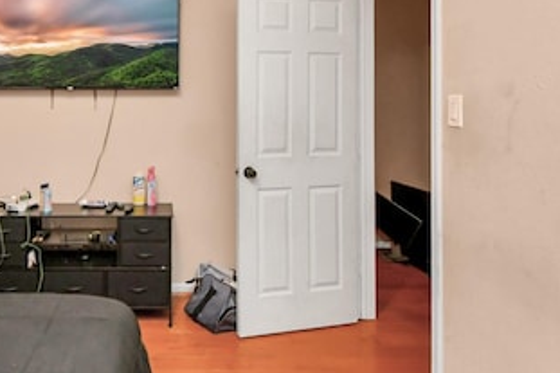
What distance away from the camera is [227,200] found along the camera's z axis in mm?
3255

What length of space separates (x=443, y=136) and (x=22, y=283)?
95.4 inches

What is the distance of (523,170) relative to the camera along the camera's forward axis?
1.79 meters

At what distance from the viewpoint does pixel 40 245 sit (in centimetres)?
259

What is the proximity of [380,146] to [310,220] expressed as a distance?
1.78m

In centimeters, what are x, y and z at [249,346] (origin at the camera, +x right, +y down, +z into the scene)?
(-22, 87, 273)

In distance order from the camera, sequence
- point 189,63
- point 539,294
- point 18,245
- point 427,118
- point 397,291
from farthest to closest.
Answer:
point 427,118 > point 397,291 > point 189,63 > point 18,245 > point 539,294

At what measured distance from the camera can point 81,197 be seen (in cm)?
298

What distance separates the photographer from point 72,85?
2.78 meters

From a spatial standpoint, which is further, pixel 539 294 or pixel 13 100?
pixel 13 100

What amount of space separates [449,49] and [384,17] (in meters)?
2.46

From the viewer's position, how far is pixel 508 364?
6.41 ft

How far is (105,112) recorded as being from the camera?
2926mm

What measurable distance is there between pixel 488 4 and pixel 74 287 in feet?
8.31

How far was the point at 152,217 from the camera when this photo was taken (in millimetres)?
2742

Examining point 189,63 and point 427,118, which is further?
point 427,118

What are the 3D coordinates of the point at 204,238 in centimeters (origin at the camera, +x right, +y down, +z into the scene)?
(-56, 36, 325)

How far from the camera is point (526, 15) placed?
5.55ft

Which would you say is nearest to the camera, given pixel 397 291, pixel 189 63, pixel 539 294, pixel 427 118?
pixel 539 294

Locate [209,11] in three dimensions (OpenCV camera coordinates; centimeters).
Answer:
(-49, -122, 300)

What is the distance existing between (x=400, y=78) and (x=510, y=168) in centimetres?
272

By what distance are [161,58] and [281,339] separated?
1896 millimetres

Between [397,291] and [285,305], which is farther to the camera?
[397,291]
